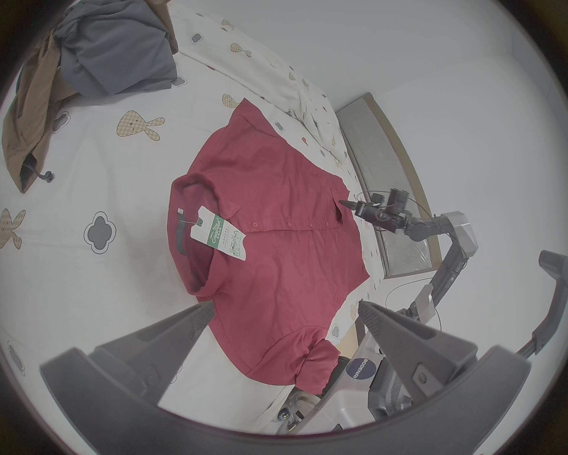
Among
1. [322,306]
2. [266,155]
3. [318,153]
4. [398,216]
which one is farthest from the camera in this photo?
[318,153]

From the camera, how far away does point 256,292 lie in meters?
0.234

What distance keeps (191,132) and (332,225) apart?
46.4cm

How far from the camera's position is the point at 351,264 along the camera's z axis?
1.732ft

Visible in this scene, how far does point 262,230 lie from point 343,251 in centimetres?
33.7

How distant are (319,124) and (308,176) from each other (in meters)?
0.350

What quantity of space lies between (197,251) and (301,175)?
14.03 inches

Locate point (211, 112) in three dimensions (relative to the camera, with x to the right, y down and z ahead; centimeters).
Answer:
(-16.5, -26.2, 27.7)

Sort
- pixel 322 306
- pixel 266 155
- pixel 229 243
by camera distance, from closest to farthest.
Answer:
pixel 229 243
pixel 266 155
pixel 322 306

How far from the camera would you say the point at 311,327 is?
0.302m

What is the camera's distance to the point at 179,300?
0.535 feet

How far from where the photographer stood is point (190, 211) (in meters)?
0.197

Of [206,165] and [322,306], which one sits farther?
[322,306]

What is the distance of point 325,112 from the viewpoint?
800 mm

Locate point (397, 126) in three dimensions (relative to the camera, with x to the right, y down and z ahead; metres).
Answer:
(0.914, -0.818, 0.916)

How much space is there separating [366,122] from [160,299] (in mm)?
1525

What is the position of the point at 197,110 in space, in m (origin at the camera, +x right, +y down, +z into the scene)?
(-0.186, -0.253, 0.250)

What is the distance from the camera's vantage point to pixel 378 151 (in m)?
0.975

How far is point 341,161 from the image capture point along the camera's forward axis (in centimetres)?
79.5

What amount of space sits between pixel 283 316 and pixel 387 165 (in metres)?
1.189

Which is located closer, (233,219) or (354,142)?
(233,219)

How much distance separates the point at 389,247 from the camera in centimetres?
95.8
